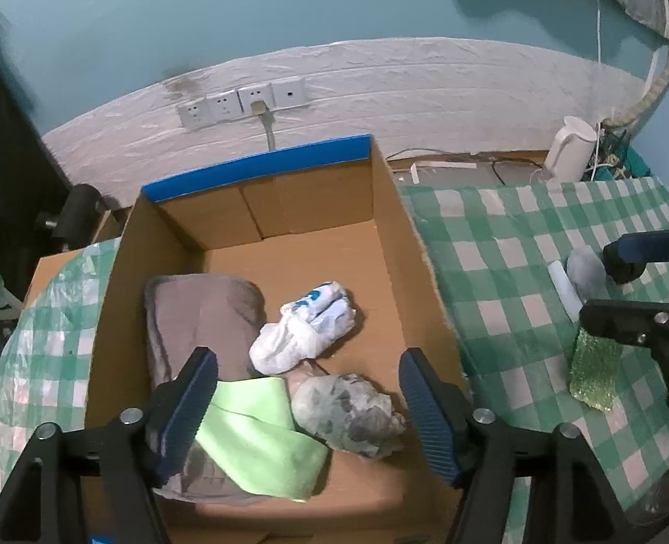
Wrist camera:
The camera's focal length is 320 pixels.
Query: What is the distance between the camera and the spot at pixel (488,187), in cm? Format: JSON
Result: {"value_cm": 34.9}
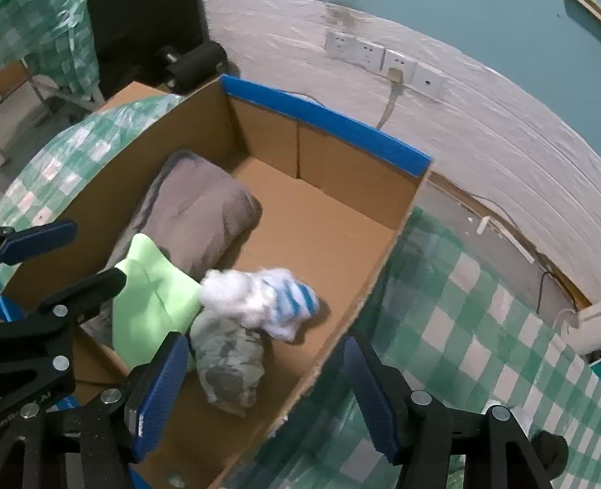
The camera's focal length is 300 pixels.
Query: What is the distance between the camera and the spot at pixel (391,76), in cm? Format: JSON
Result: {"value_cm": 65.9}
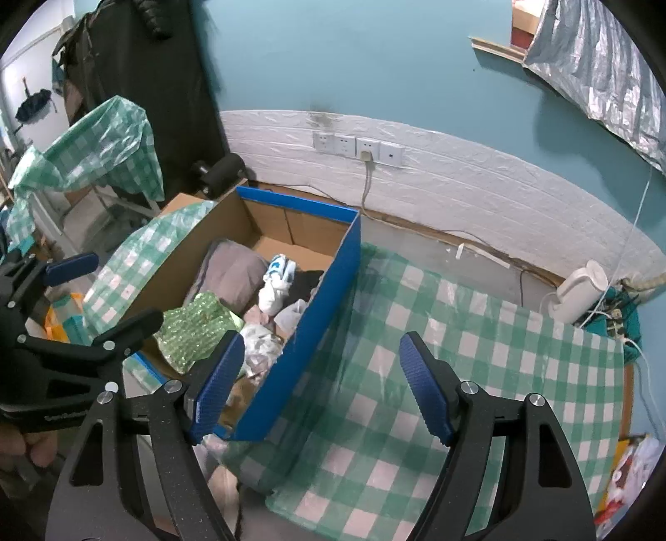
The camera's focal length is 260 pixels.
Query: What is the distance between the camera and the spot at pixel (314,401), in cm? Format: JSON
Result: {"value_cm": 28.4}
